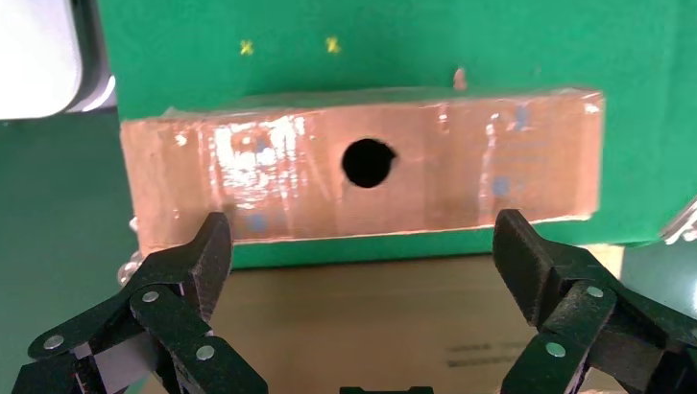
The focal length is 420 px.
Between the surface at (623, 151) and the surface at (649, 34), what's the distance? Close to 0.100 m.
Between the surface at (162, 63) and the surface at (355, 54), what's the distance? Close to 0.165 m.
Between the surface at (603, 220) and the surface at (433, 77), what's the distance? Close to 0.219 m.
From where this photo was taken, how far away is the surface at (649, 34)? Roughly 0.356 m from the viewpoint.
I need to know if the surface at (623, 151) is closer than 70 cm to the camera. Yes.
